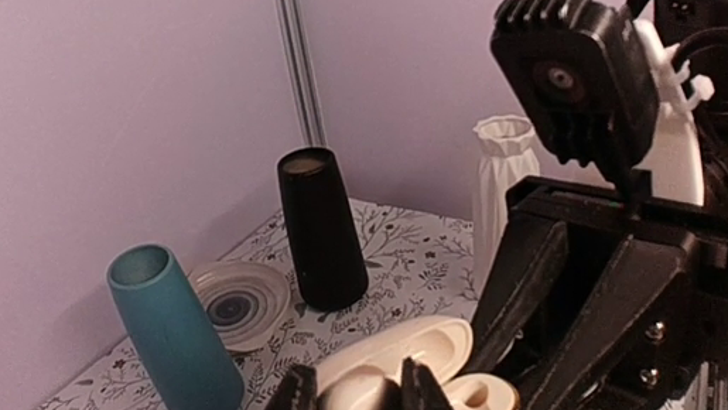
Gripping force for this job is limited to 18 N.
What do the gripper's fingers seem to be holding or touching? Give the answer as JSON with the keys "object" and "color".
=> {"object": "smooth rounded item", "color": "white"}
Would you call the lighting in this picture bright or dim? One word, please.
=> Dim
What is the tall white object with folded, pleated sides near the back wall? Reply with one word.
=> Vase
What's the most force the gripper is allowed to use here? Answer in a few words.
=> 18 N at most
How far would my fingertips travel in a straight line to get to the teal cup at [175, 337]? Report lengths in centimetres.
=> 38.9 centimetres.
